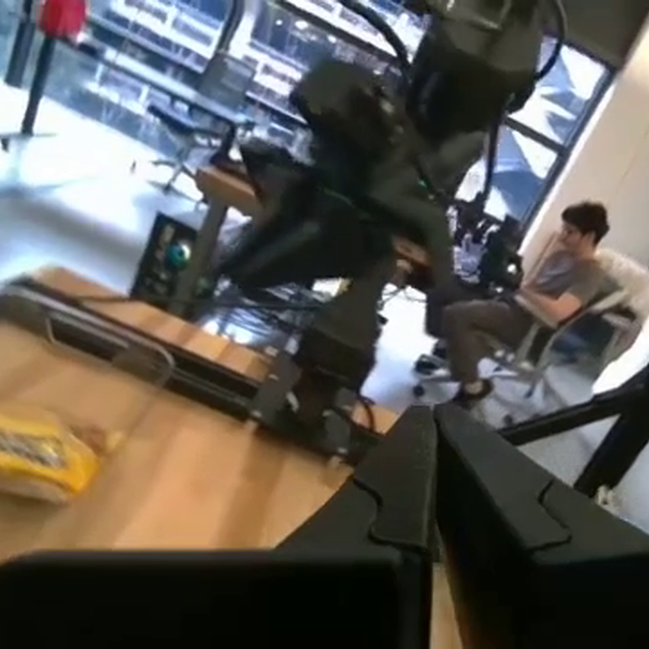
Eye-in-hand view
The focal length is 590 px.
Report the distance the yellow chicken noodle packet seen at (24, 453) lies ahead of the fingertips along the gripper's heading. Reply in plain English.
The along-axis distance from the fingertips to the yellow chicken noodle packet seen at (24, 453) works out to 25.8 cm.
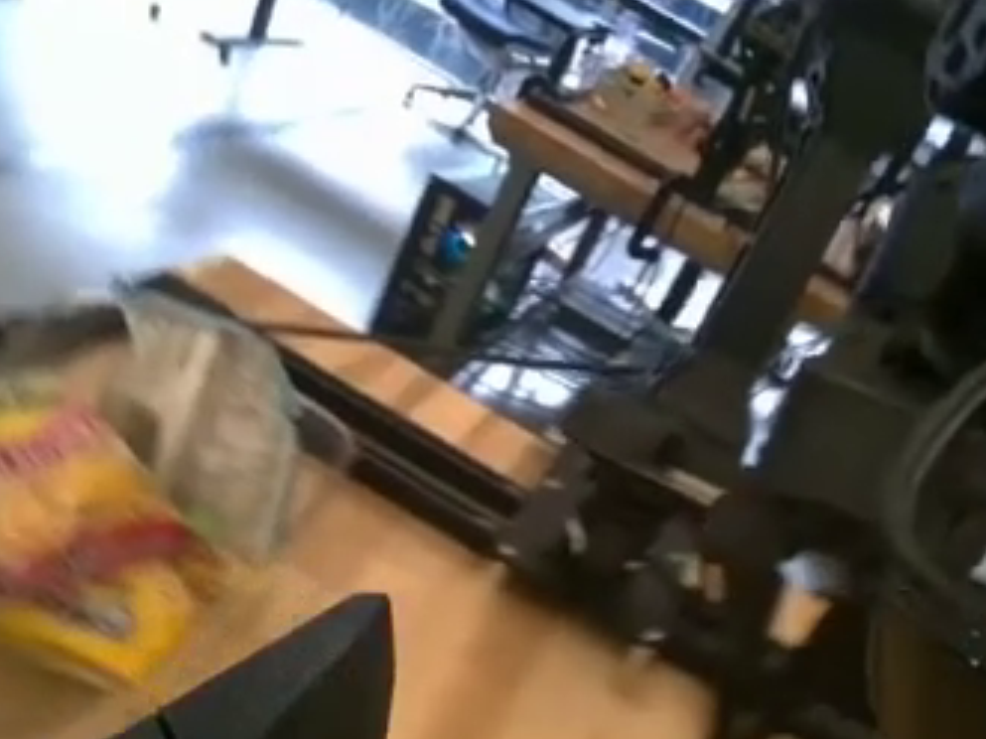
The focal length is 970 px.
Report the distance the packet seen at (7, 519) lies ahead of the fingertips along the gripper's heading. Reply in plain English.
The along-axis distance from the fingertips to the packet seen at (7, 519) works out to 24.8 cm.
